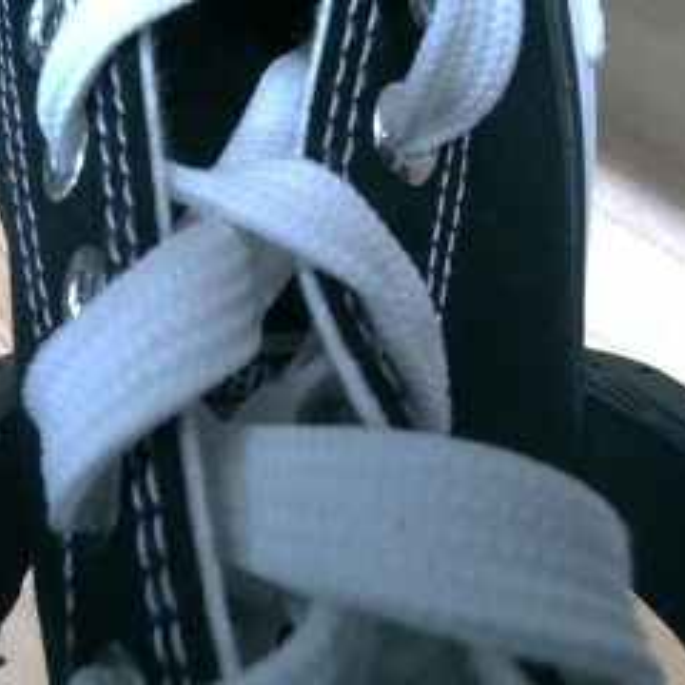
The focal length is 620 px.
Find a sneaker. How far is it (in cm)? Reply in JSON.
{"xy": [289, 172], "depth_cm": 5.8}
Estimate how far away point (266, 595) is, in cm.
5.4
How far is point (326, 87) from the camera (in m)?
0.060
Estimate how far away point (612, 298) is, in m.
0.160
